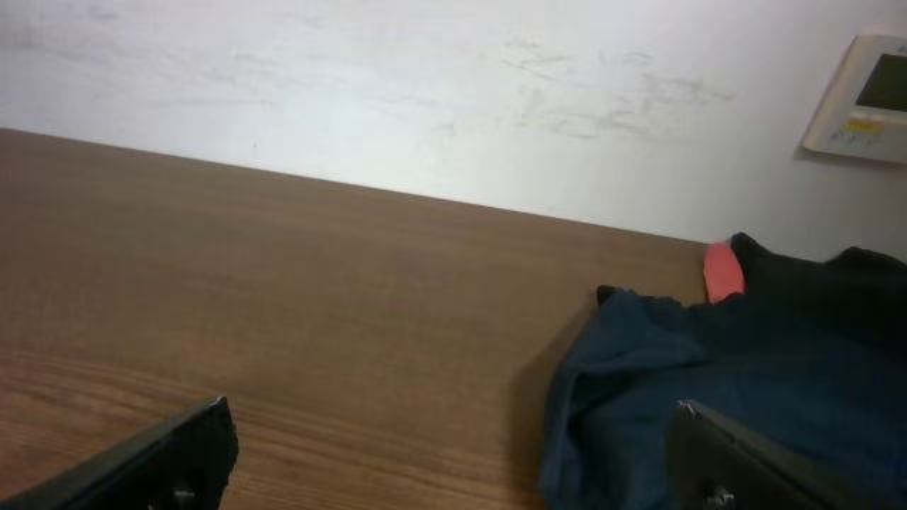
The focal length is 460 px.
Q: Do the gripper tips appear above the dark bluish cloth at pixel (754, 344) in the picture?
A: No
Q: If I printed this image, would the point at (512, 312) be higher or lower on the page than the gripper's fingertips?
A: Higher
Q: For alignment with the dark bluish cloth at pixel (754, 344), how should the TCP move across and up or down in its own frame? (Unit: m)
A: Right 0.261 m / down 0.163 m
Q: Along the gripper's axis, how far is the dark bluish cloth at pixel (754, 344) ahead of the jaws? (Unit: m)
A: 0.254 m
